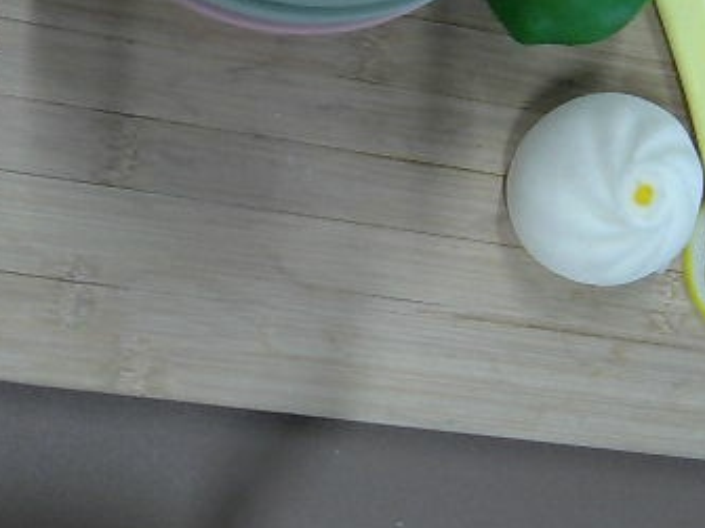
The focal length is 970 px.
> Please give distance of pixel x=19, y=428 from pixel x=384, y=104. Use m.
0.157 metres
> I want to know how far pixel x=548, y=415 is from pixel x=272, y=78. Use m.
0.145 metres
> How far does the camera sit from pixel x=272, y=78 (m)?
0.300 metres
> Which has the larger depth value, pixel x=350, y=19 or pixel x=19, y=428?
pixel x=19, y=428
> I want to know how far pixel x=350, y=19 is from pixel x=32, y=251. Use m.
0.127 metres
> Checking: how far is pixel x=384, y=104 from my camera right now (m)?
0.309 metres
